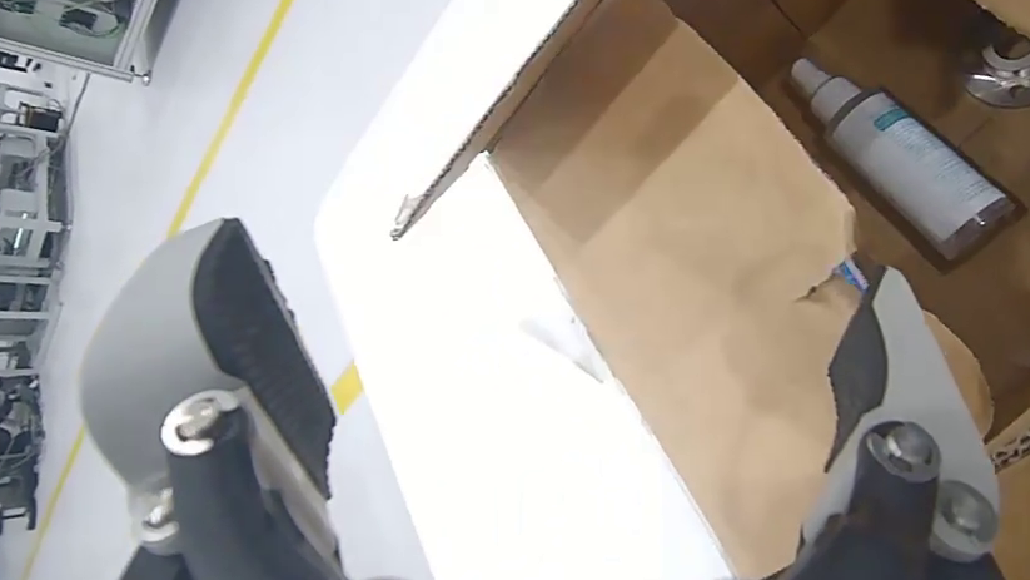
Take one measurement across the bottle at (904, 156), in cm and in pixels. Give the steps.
Actual size ≈ 14.6 cm
Endpoints: (805, 59), (985, 236)
Size in pixels = sqrt((985 - 805)^2 + (236 - 59)^2) = 252 px
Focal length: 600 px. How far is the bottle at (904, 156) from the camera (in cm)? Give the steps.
Depth = focal length * actual size / size in pixels = 600 * 14.6 / 252 = 34.8 cm
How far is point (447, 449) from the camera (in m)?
0.552
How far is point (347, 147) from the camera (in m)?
1.883
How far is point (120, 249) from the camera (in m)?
3.273
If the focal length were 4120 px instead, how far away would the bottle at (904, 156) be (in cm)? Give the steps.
Depth = focal length * actual size / size in pixels = 4120 * 14.6 / 252 = 238.7 cm
